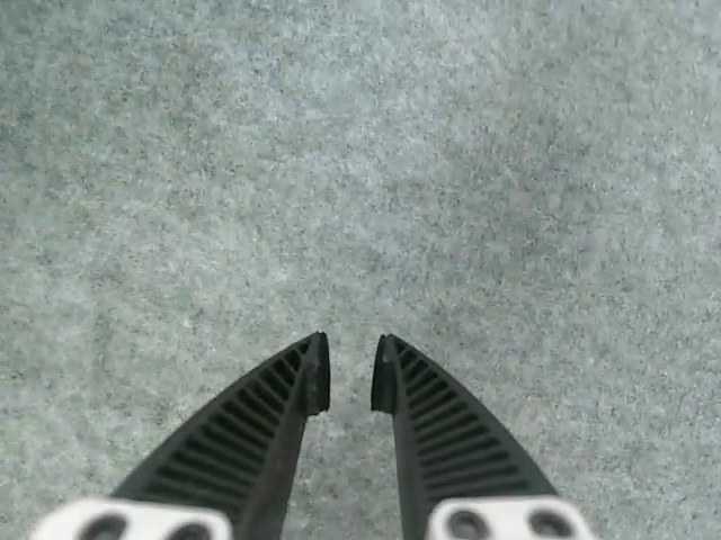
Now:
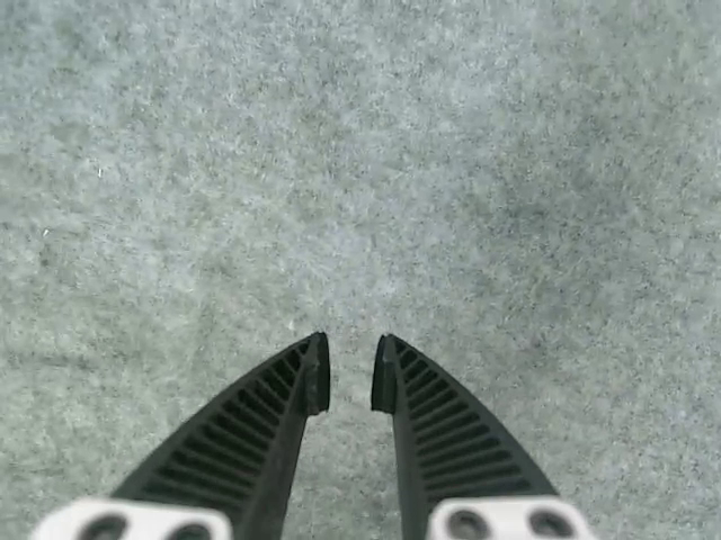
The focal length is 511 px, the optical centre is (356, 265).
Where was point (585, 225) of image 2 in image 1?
[462, 192]
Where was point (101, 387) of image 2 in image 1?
[5, 411]
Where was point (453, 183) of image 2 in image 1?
[328, 168]
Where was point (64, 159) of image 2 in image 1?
out of view
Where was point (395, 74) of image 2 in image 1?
[255, 71]
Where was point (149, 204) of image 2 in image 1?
[28, 223]
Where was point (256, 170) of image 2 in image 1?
[131, 177]
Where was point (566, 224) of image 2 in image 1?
[443, 193]
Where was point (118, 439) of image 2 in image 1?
[29, 462]
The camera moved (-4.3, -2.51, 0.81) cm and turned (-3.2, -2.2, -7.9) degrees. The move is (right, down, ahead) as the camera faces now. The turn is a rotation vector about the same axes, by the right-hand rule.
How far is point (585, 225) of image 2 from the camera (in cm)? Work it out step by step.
Same point in image 1: (462, 192)
Lens distortion: small
Corrected for the turn = (462, 192) rotated by (3.2, 2.2, 7.9) degrees = (495, 179)
Shift in x = 495 - 585 = -90 px
Pixels from centre = 495 - 356 = 139 px
Depth = (focal length · move right - pixels from centre · move ahead) / shift = (511 · (-4.3) - 139 · 0.81) / (-90) = (-2197.3 - 112.59) / (-90) = -2309.89 / (-90) = 25.7 cm
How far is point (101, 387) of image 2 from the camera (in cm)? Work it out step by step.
Same point in image 1: (5, 411)
Lens distortion: small
Corrected for the turn = (5, 411) rotated by (3.2, 2.2, 7.9) degrees = (23, 331)
Shift in x = 23 - 101 = -78 px
Pixels from centre = 23 - 356 = -333 px
Depth = (focal length · move right - pixels from centre · move ahead) / shift = (511 · (-4.3) - (-333) · 0.81) / (-78) = (-2197.3 - (-269.73)) / (-78) = -1927.57 / (-78) = 24.7 cm
